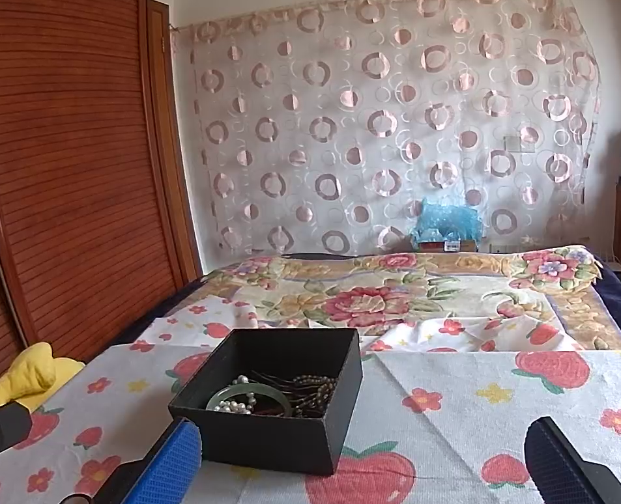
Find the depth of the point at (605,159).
1.69 m
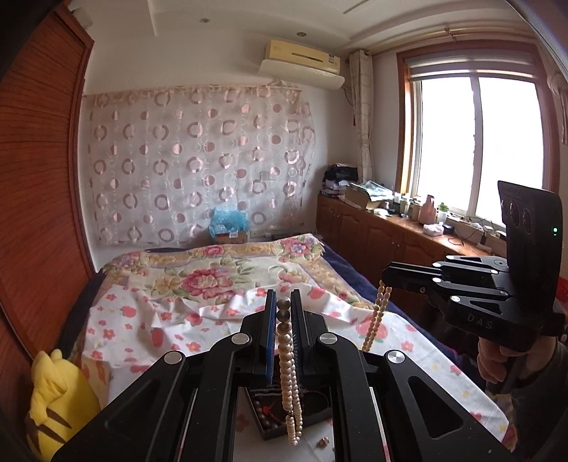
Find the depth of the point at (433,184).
1.59 m
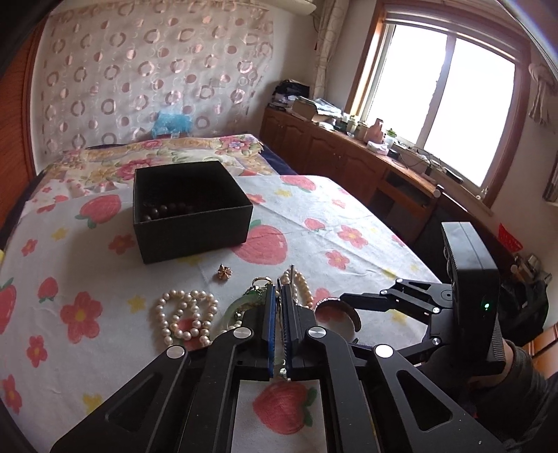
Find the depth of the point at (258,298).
0.19 m
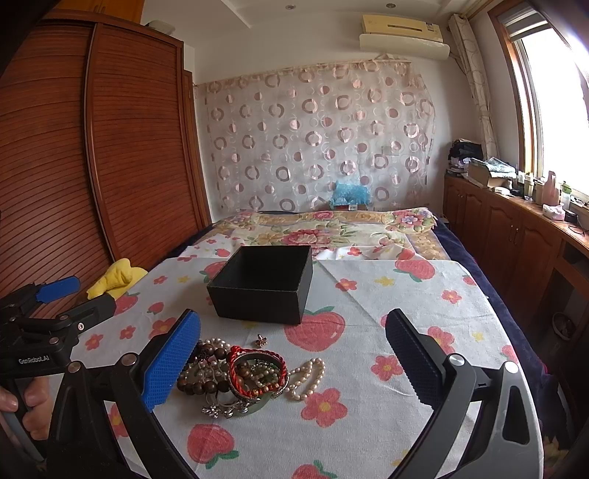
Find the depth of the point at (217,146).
2.10 m
